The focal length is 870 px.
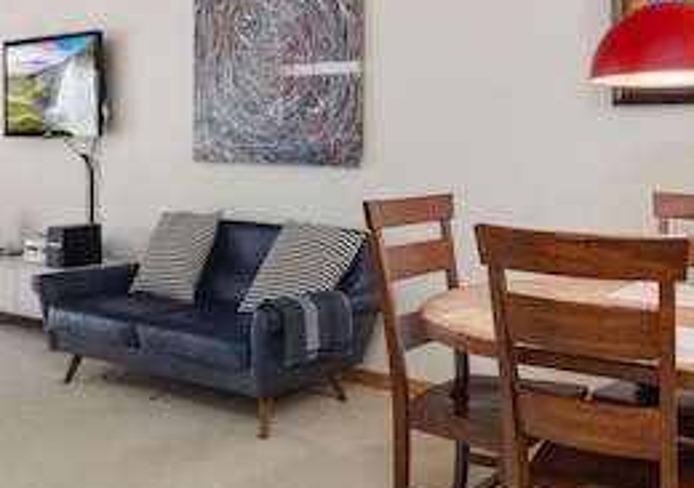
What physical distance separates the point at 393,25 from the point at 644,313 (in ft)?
9.00

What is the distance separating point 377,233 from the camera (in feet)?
8.24

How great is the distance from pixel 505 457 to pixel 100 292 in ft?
10.3

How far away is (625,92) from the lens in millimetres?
3362

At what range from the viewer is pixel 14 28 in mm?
6035

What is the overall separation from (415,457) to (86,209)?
320 centimetres

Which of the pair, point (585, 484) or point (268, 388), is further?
point (268, 388)

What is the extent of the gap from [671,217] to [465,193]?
110 cm

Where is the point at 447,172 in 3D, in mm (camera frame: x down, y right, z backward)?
(-329, 460, -3918)

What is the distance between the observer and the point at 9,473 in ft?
10.4

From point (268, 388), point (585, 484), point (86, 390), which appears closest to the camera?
point (585, 484)

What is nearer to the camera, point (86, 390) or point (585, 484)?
point (585, 484)

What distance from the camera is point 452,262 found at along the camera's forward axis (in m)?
2.88

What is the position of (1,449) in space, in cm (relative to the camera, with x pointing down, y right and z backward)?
(79, -132, -342)

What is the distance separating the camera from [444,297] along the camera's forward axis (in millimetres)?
2456

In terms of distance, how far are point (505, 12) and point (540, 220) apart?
2.98 ft

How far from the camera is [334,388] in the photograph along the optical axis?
4101 millimetres

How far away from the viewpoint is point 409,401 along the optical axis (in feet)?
8.38

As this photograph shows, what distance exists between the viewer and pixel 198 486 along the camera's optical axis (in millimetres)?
3039

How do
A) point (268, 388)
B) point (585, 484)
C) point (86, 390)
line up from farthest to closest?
1. point (86, 390)
2. point (268, 388)
3. point (585, 484)

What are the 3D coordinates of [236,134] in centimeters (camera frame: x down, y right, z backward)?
(-59, -59, -471)

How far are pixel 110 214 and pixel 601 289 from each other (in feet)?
12.2
